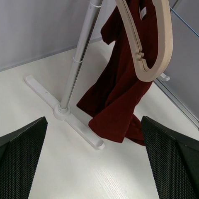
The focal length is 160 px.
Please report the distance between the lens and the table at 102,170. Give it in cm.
50.8

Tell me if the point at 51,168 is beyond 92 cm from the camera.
No

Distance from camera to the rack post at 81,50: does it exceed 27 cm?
Yes

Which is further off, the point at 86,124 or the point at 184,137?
point at 86,124

